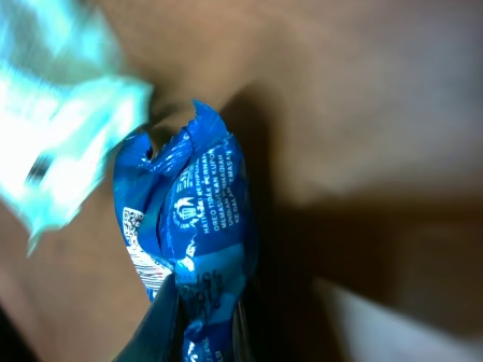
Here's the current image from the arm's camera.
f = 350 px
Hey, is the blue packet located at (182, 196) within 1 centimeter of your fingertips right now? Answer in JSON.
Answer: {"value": false}
